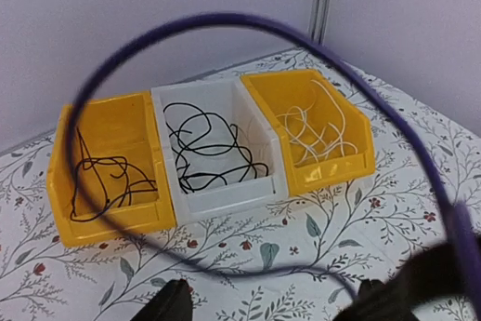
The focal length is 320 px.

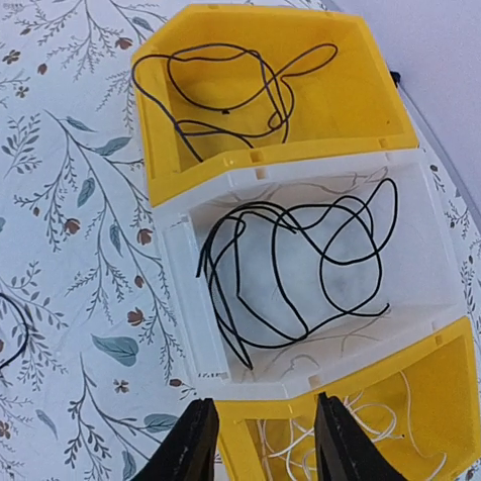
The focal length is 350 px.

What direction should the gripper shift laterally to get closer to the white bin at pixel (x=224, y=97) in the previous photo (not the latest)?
left

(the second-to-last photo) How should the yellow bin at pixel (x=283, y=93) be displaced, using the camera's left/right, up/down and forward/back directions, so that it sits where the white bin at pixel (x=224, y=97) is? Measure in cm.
left 7.9; down 0.9; back 3.6

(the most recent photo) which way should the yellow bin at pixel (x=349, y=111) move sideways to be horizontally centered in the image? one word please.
left

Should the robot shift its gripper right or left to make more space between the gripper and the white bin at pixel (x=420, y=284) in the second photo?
left

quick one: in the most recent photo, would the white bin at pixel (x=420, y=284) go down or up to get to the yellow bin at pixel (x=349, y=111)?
up

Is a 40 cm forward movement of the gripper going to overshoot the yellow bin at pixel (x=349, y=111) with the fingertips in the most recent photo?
yes

